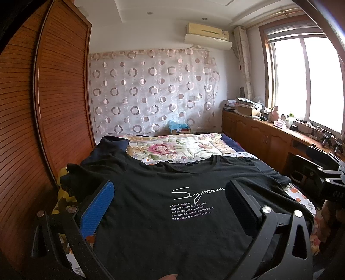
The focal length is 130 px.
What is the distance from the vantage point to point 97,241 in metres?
0.180

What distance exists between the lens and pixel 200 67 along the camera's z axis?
190.9cm

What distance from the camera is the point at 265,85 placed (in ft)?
5.031

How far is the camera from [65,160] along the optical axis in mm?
695

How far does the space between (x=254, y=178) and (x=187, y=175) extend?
236mm

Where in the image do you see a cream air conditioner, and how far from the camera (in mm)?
[207,35], 1567 mm

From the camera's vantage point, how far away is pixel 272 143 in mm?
1230

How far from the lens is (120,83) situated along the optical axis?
182.3 cm

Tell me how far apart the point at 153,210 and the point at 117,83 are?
6.713 feet

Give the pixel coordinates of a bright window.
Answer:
[306, 82]

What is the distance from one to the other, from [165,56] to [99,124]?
1.540 m

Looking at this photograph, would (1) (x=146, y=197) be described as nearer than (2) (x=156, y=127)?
Yes

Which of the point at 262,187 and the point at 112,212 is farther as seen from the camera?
the point at 262,187

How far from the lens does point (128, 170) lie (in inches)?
14.02

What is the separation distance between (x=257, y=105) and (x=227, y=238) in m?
1.943

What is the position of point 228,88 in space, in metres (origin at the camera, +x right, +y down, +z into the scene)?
(1.089, -1.044, 2.121)

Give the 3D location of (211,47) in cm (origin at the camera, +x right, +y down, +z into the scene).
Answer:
(74.7, -172.0, 177.7)

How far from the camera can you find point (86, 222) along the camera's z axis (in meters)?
0.062

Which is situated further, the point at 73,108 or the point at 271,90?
the point at 271,90
